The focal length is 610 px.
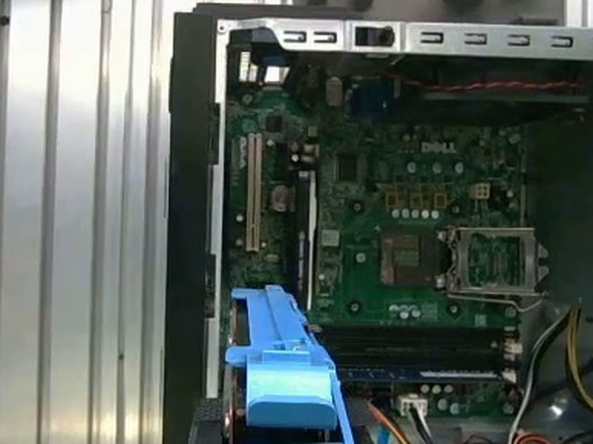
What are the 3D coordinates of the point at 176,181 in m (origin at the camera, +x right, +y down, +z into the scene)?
(-0.058, -0.020, 0.292)

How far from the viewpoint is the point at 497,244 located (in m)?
0.472

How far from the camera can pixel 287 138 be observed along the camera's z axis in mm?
453

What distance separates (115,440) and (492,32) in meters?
0.387

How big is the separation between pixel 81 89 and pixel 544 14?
1.208ft

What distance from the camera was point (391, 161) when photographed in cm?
46.3

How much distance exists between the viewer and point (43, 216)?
0.456m

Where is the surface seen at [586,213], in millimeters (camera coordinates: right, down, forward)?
(184, -6, 406)

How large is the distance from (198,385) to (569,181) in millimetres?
286

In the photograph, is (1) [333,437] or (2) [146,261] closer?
(1) [333,437]

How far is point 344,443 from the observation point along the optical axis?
123 millimetres

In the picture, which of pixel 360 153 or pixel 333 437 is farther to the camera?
pixel 360 153

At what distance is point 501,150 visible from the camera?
47.2 cm

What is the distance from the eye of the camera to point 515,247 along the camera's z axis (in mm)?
472

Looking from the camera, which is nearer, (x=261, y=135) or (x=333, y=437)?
(x=333, y=437)

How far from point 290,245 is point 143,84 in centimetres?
17.0

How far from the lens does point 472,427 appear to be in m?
0.478

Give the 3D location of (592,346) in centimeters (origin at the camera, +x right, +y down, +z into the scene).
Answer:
(22.6, 9.5, 49.3)

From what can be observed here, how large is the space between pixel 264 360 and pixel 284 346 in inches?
0.46

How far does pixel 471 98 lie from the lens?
12.79 inches

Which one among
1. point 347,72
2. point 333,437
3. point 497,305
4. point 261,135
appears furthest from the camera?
point 497,305

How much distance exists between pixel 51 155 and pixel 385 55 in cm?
27.8

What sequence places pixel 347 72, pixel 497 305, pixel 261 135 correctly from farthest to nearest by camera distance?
pixel 497 305 > pixel 261 135 > pixel 347 72
